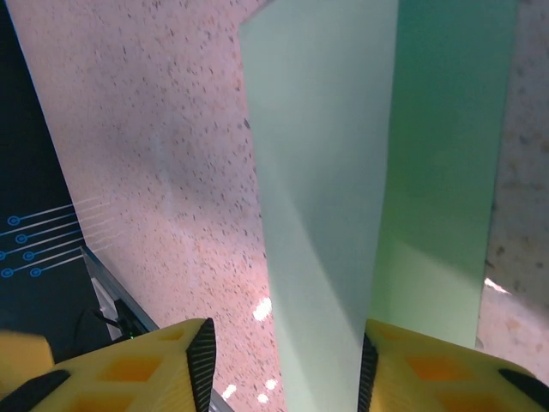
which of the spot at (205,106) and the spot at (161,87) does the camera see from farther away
The spot at (161,87)
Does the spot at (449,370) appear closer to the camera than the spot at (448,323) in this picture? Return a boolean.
True
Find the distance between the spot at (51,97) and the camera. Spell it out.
Forty-five centimetres
